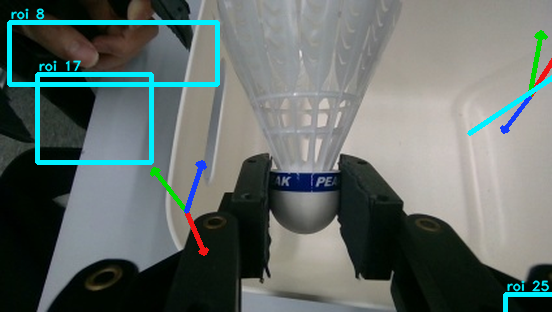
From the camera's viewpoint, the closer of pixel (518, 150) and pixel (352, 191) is pixel (352, 191).
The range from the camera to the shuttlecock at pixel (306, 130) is 3.0 inches.
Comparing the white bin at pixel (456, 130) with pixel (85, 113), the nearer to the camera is the white bin at pixel (456, 130).
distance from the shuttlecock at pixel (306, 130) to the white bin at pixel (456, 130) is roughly 10.2 inches
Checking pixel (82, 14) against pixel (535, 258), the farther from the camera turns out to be pixel (535, 258).
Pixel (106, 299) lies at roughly 2.0 inches from the camera.
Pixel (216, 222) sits 2.7 inches from the camera.
